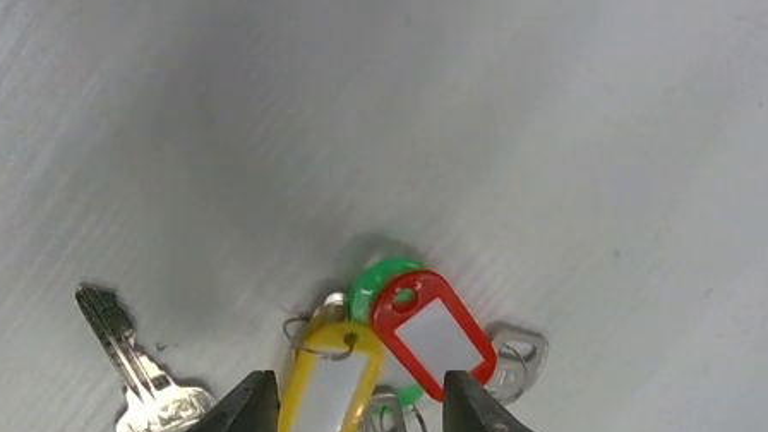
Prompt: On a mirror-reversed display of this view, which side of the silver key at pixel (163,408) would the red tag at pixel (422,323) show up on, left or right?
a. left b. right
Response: a

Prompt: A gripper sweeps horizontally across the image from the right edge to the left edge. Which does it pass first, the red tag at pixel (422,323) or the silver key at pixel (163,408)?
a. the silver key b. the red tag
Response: b

